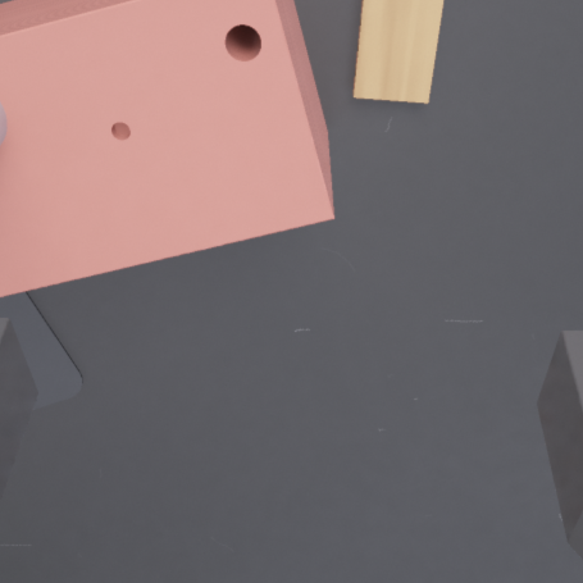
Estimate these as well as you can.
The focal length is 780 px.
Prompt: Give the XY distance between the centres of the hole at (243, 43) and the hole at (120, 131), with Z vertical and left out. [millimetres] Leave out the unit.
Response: 44

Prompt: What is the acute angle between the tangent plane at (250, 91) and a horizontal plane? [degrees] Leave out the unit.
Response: 0

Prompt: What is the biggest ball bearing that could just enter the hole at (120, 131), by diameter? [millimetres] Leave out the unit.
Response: 5

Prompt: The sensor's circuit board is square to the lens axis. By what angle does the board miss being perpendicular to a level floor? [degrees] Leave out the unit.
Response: 59

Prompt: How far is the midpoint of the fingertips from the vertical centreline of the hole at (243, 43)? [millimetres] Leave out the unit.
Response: 40

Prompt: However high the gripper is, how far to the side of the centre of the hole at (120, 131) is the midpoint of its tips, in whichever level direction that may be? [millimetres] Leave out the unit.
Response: 51

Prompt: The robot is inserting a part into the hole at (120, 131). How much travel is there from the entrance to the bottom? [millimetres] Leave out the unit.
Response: 4

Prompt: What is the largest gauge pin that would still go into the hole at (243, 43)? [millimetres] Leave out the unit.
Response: 10

